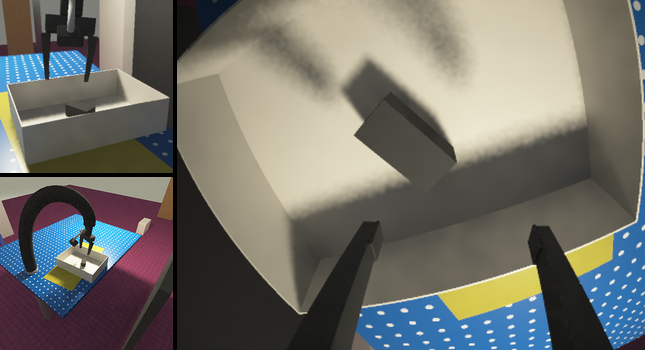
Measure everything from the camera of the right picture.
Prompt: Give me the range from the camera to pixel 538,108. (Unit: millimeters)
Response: approx. 190 mm

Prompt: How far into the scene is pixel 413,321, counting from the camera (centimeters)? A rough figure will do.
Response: approx. 34 cm

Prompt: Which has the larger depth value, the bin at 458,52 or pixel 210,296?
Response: pixel 210,296

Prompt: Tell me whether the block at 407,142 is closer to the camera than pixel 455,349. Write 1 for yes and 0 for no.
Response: 1

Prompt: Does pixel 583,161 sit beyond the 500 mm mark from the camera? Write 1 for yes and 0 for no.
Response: 0

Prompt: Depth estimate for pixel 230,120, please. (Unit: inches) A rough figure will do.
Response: approx. 8 in

